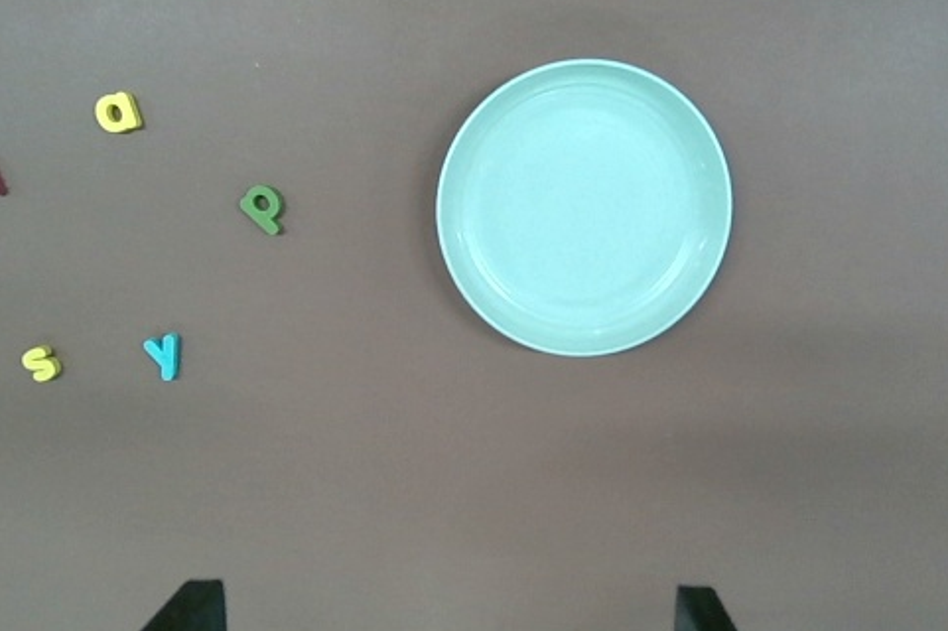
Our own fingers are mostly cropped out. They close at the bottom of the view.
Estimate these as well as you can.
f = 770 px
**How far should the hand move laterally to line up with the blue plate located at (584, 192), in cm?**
right by 6.7 centimetres

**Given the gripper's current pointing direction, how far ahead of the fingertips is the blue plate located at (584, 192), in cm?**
37.9 centimetres

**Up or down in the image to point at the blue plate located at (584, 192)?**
up

